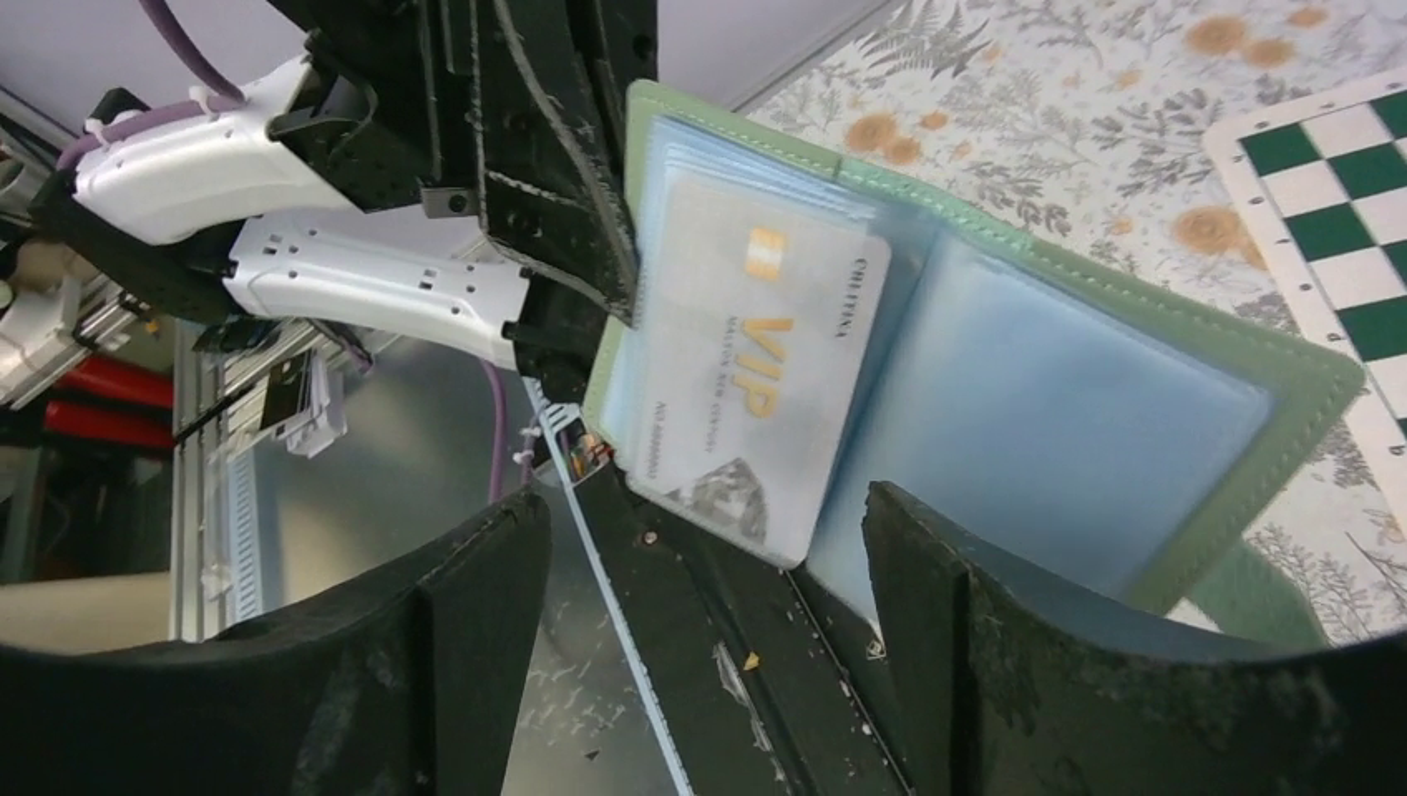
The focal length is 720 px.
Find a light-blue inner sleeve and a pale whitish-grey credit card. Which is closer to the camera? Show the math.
Light-blue inner sleeve: pixel (1052, 427), depth ≈ 13.2 cm
Pale whitish-grey credit card: pixel (769, 277), depth ≈ 15.7 cm
Depths: 13.2 < 15.7
Closer: light-blue inner sleeve
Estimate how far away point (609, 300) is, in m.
0.194
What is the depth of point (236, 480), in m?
0.788
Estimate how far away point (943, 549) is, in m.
0.103
